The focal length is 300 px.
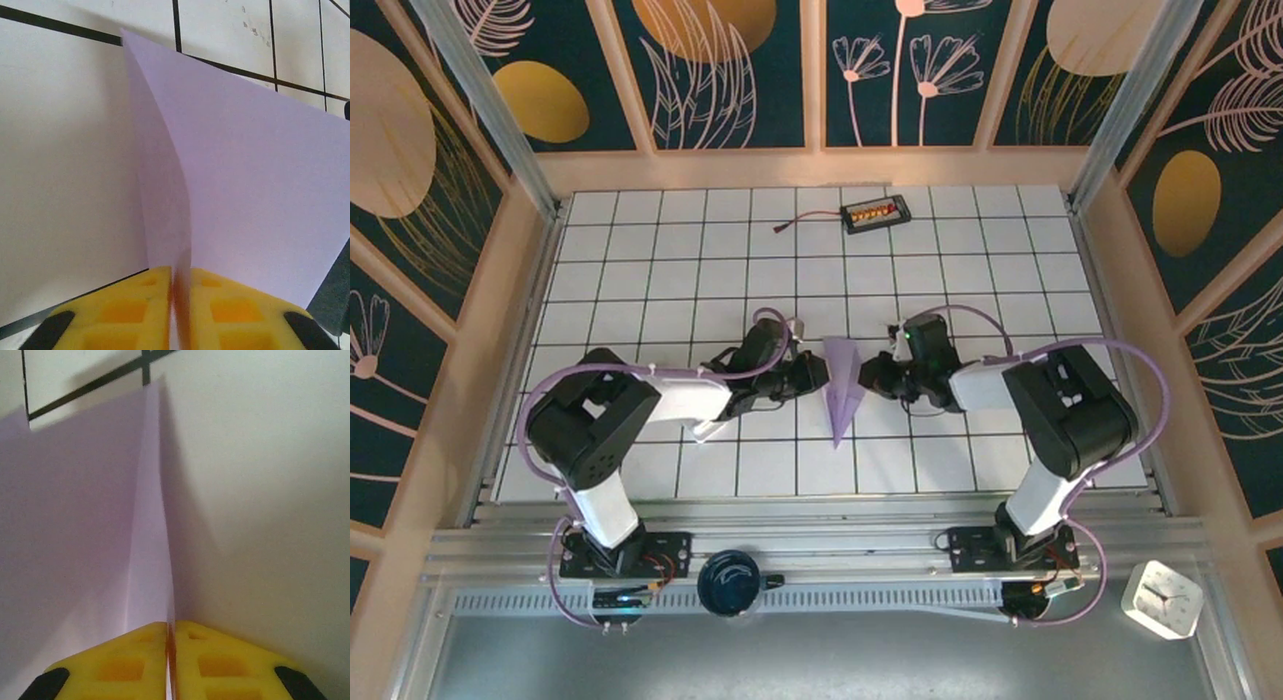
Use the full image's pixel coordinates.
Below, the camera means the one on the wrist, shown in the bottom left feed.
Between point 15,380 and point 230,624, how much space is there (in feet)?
0.59

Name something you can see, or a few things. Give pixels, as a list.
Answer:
- sheet [34,537]

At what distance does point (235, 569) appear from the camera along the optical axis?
3.25 inches

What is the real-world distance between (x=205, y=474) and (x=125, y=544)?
4.2cm

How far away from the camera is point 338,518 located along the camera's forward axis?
64 millimetres

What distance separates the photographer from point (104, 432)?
0.343 ft

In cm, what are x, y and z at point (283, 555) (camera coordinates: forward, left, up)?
(7.3, -2.6, -0.7)

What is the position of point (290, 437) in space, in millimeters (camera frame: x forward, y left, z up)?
(69, -26, 20)

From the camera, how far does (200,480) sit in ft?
0.29

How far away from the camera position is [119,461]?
10.3 cm

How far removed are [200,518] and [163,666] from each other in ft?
0.14

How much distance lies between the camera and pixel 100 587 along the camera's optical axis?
0.381 feet

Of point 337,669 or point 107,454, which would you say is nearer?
point 337,669

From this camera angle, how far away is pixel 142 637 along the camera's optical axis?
3.11 inches

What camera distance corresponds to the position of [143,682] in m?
0.06

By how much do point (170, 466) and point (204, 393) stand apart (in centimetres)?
2.3

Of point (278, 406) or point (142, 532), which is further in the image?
point (142, 532)

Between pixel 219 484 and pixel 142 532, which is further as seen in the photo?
pixel 142 532
